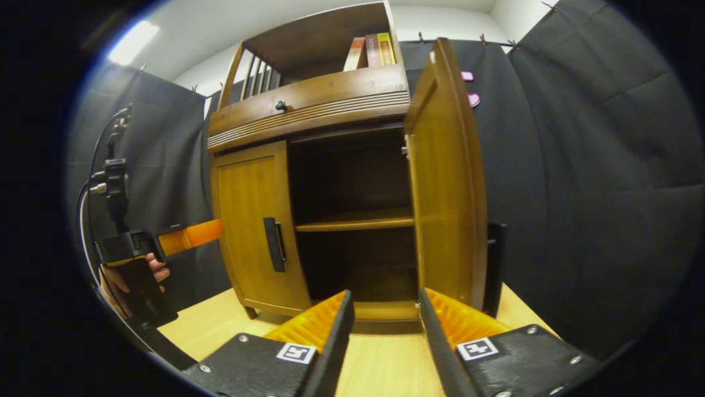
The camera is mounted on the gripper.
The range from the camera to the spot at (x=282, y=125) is 18.8 inches.
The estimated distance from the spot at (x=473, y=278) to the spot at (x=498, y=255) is 2.4 inches.
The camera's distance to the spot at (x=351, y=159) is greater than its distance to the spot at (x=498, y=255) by 27.7 inches.
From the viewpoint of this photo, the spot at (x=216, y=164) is 21.3 inches away.
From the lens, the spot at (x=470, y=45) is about 31.6 inches away.
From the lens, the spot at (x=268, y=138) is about 19.4 inches away.
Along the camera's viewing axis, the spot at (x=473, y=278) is 5.2 inches out.
